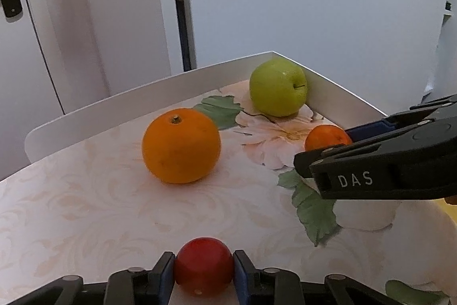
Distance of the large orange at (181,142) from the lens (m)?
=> 0.197 metres from the camera.
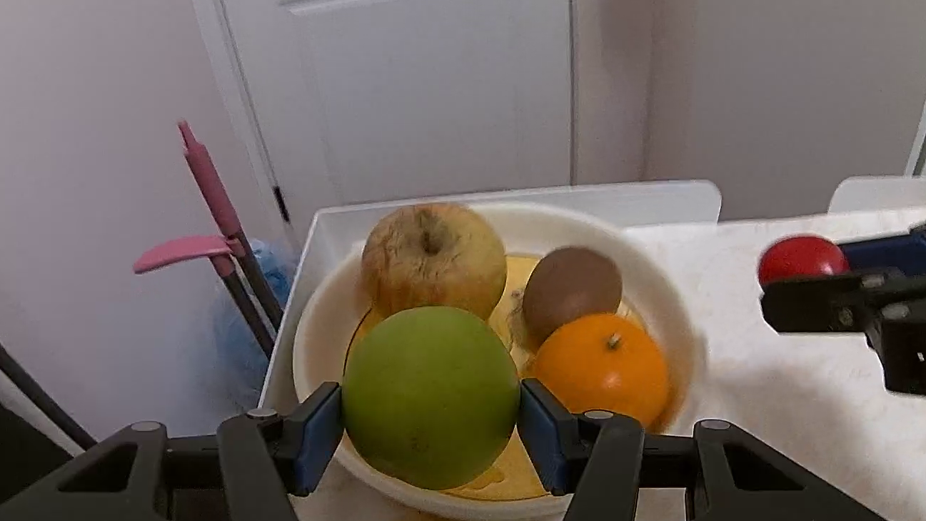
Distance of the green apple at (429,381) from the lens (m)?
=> 0.127 metres from the camera.
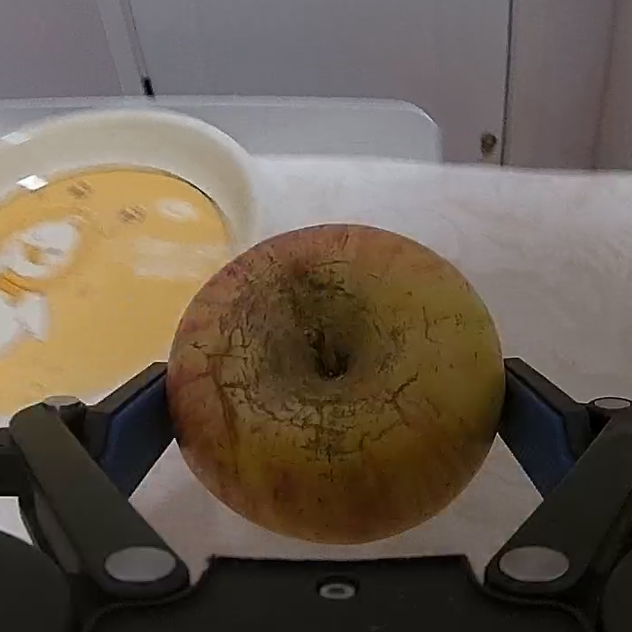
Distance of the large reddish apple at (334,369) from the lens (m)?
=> 0.124 metres from the camera.
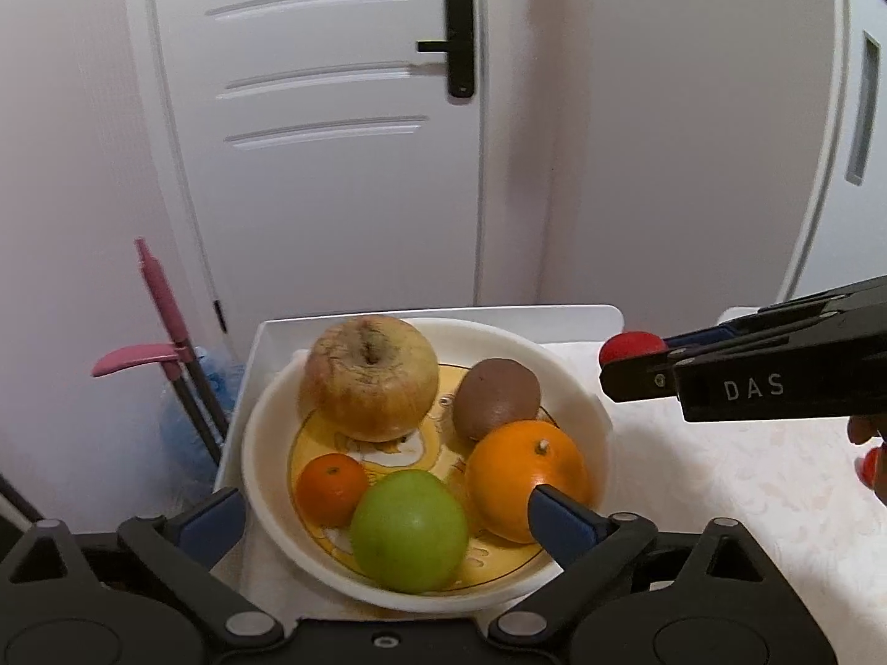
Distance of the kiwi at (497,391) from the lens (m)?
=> 0.250 metres from the camera.
